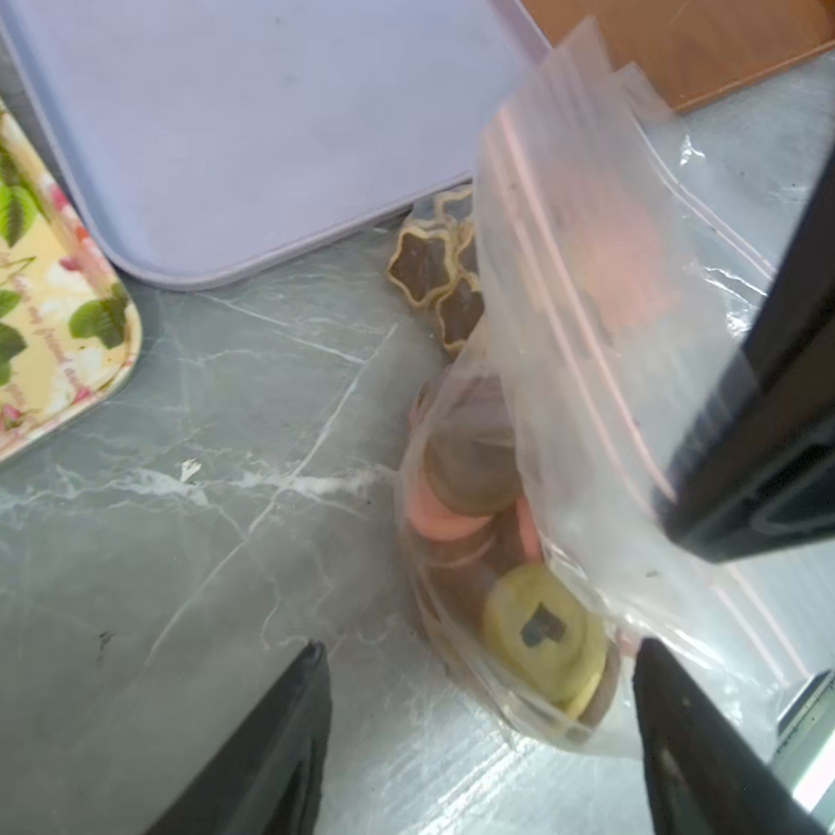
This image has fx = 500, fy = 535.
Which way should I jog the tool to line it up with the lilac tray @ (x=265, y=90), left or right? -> left
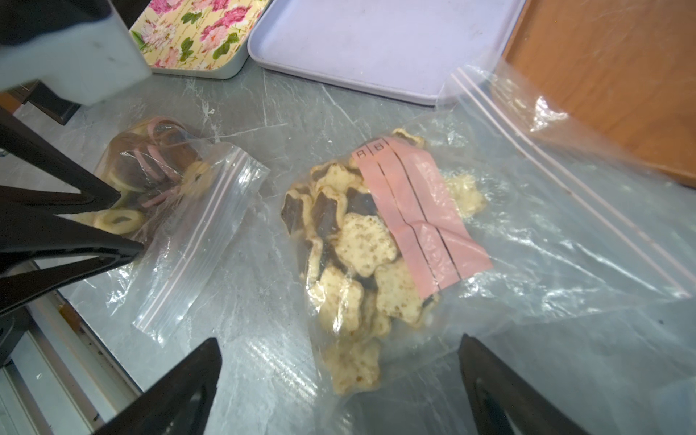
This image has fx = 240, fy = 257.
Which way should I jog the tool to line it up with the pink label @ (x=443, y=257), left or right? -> right
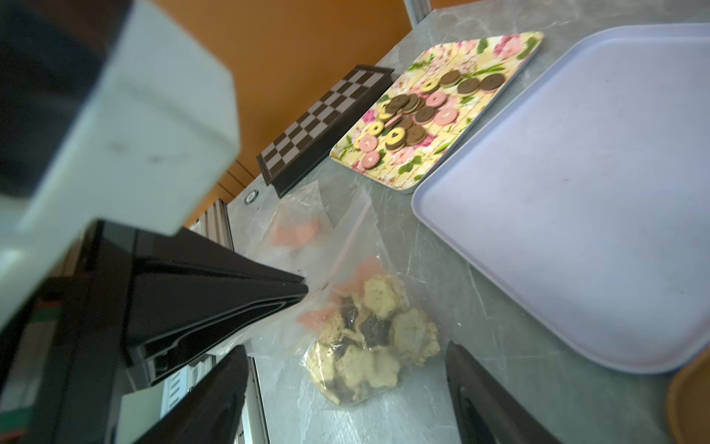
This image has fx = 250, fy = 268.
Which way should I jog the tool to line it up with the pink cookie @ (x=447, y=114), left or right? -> right
